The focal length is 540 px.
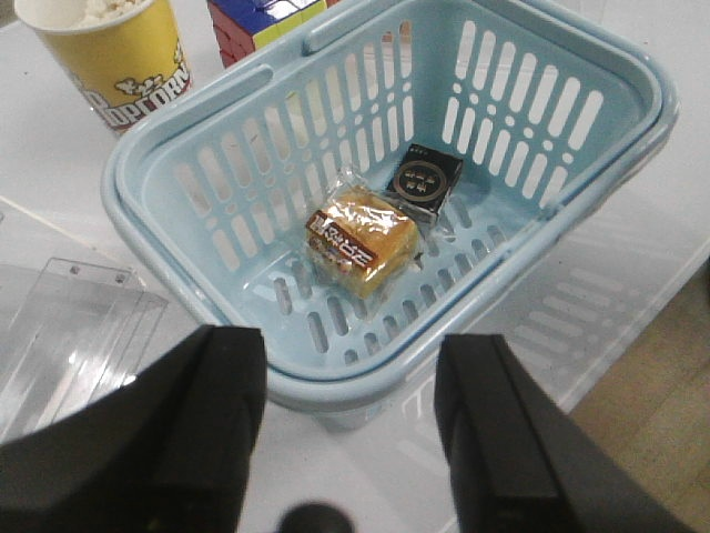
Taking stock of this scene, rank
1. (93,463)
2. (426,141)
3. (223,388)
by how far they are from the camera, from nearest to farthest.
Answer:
(93,463), (223,388), (426,141)

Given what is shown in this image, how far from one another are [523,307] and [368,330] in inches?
5.22

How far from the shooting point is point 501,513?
0.070 metres

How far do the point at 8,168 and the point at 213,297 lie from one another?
0.448 metres

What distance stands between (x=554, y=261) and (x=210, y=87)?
32.2cm

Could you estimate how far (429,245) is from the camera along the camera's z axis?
1.605 feet

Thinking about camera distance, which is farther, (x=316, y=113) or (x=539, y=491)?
(x=316, y=113)

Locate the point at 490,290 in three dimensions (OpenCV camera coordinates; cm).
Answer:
(6.6, 2.4, 26.7)

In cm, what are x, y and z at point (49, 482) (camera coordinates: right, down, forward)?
(-3.6, 2.8, 6.4)

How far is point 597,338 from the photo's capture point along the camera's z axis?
0.444m

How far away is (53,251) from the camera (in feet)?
1.716

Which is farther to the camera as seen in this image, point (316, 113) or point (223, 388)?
point (316, 113)

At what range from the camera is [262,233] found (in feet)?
1.521

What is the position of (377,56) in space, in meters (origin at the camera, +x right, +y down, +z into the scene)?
(0.017, -0.146, 0.430)

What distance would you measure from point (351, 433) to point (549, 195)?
255 mm

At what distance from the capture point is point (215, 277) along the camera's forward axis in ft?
1.426

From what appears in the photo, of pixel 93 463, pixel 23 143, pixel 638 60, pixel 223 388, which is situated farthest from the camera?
pixel 23 143

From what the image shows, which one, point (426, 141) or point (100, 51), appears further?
point (426, 141)

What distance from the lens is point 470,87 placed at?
0.460 m

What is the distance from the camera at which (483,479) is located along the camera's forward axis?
75mm

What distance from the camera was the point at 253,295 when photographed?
18.64 inches

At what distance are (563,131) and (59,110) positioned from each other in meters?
0.545

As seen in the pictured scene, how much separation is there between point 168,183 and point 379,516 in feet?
0.885
